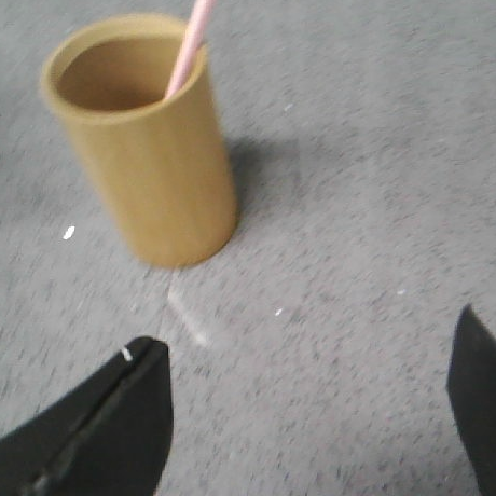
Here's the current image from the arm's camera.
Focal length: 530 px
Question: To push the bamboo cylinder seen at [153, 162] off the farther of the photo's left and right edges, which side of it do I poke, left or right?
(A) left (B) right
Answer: A

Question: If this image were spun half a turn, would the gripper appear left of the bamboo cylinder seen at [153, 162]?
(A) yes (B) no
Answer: A

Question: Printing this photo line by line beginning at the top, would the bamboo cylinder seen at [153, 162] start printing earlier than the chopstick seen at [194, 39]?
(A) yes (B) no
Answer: B

